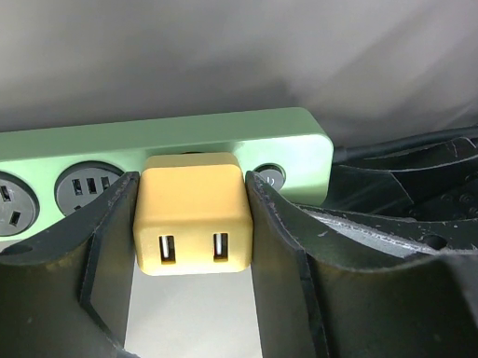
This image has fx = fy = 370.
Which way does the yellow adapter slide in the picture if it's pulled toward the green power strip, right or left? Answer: Right.
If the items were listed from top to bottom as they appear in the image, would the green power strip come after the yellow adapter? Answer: No.
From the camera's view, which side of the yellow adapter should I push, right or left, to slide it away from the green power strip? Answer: Right.
